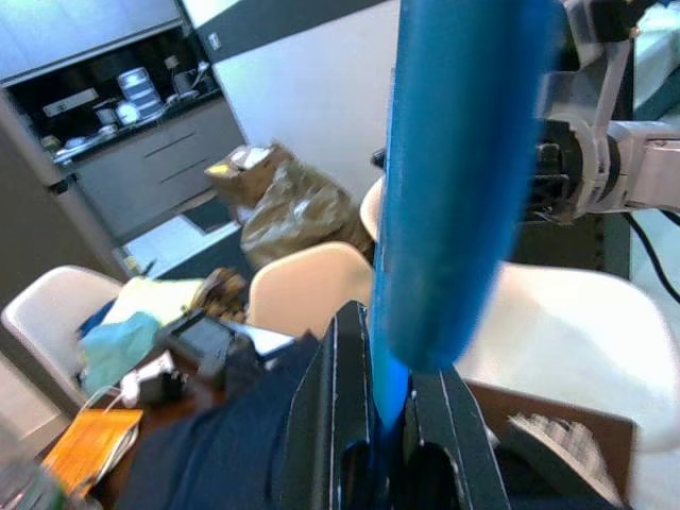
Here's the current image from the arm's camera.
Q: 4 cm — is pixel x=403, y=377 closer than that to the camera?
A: no
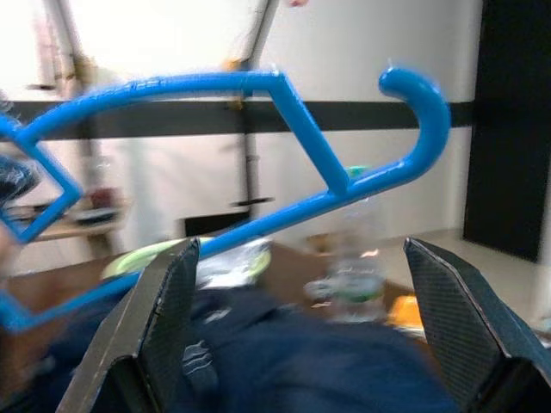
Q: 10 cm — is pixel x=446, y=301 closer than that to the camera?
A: yes
